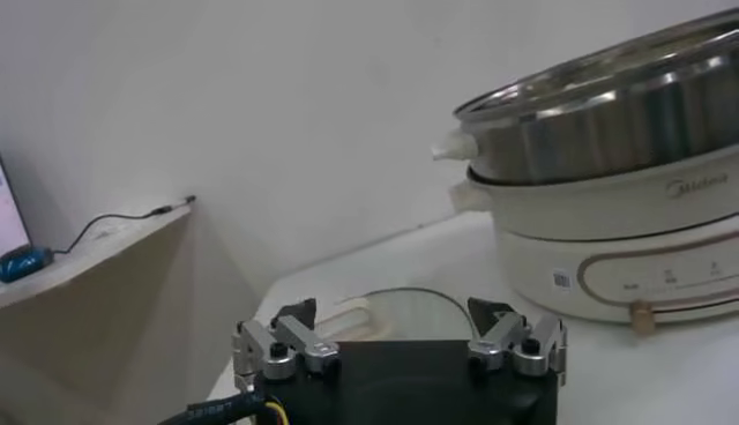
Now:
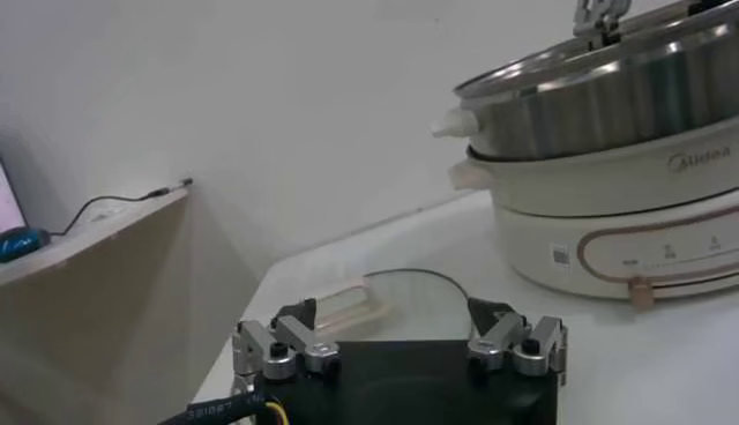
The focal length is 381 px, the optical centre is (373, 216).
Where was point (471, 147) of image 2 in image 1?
[471, 169]
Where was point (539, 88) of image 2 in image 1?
[538, 115]
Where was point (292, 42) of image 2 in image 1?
[295, 62]
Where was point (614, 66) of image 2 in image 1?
[611, 95]
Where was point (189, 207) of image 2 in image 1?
[192, 223]
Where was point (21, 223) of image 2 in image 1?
[25, 241]
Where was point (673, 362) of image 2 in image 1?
[677, 388]
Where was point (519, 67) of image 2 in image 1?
[517, 88]
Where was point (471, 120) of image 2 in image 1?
[471, 144]
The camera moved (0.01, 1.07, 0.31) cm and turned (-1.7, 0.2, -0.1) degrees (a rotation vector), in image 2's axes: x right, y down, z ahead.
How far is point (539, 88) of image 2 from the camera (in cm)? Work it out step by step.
Same point in image 1: (538, 115)
Lens distortion: small
Without the rotation = (538, 115) rotated by (1.7, -0.2, 0.1) degrees = (538, 103)
Disparity in y = 103 - 88 = 15 px
Pixels from centre = 103 - 216 = -113 px
Depth = (focal length * move down - pixels from centre * move ahead) / disparity = (381 * 1.07 - (-113) * 0.31) / 15 = (407.67 - (-35.03)) / 15 = 442.7 / 15 = 29.5 cm
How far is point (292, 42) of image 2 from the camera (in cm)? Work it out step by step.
Same point in image 1: (295, 62)
Lens distortion: small
Without the rotation = (295, 62) rotated by (1.7, -0.2, 0.1) degrees = (293, 48)
Disparity in y = 48 - 42 = 6 px, too small to triangulate
Depth ≈ 67.5 cm
